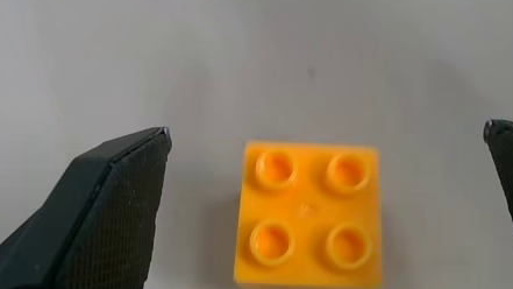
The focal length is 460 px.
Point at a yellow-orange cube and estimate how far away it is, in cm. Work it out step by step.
Pixel: (311, 216)
Edge pixels: (239, 217), (380, 217)
Apparent size = 380 − 239 = 141 px
True size ≈ 3.3 cm
Depth = focal length × true size ÷ apparent size = 460 × 3.3 ÷ 141 = 10.8 cm
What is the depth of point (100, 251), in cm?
6.5
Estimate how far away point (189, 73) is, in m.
0.156
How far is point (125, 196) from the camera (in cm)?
7.5
